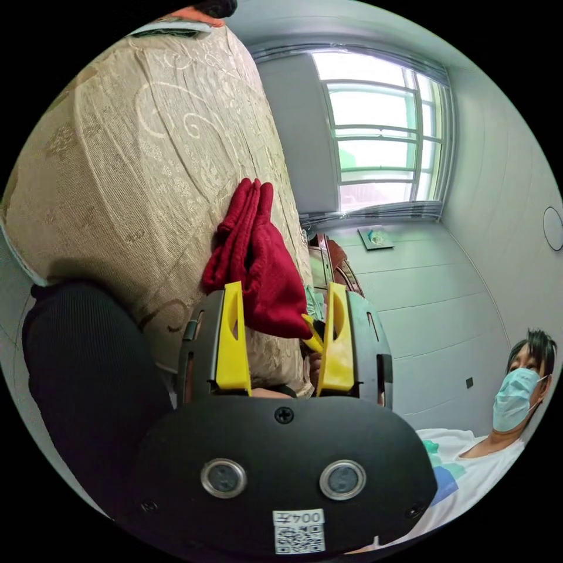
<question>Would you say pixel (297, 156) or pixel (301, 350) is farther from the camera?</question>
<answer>pixel (297, 156)</answer>
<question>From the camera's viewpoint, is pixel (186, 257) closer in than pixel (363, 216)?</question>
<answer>yes</answer>
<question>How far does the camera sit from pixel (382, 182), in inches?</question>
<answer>~84 in</answer>
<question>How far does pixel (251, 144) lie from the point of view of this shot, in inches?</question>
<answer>~19 in</answer>
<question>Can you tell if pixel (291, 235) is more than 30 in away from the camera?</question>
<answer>yes</answer>
